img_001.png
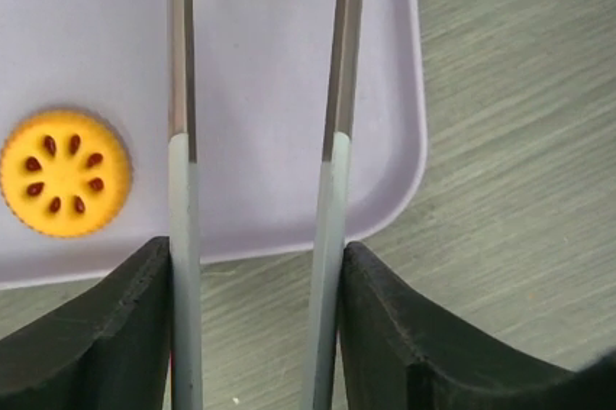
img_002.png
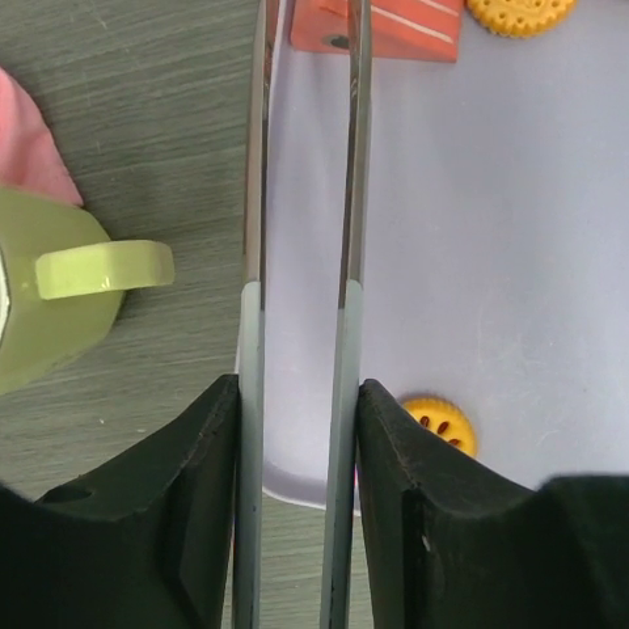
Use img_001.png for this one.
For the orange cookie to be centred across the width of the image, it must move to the right.
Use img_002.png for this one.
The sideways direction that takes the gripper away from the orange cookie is left.
